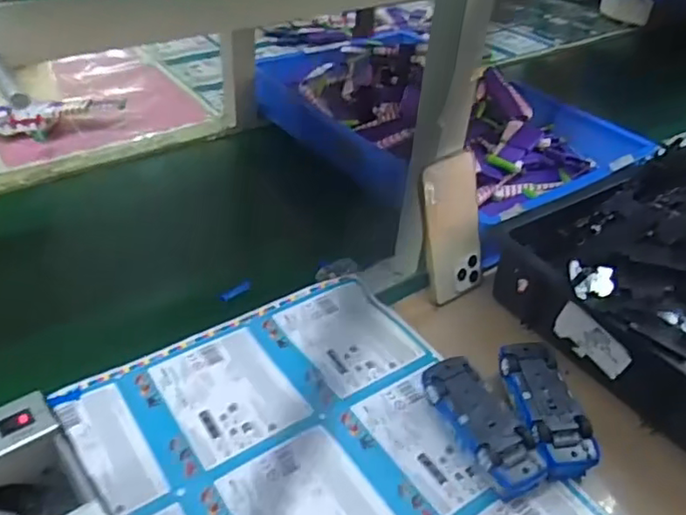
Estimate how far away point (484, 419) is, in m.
0.523
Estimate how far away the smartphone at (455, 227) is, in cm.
68.6
